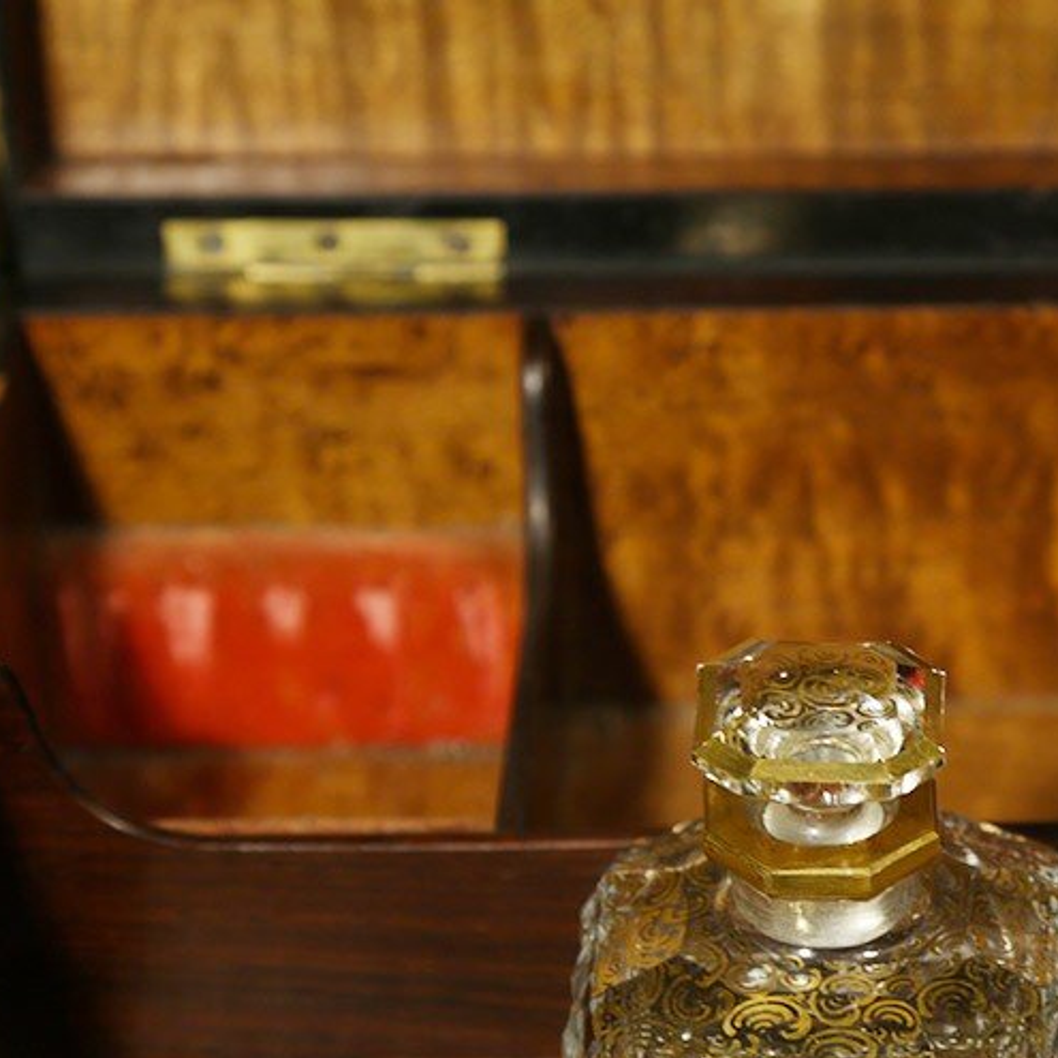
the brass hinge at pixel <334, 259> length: 0.056 m.
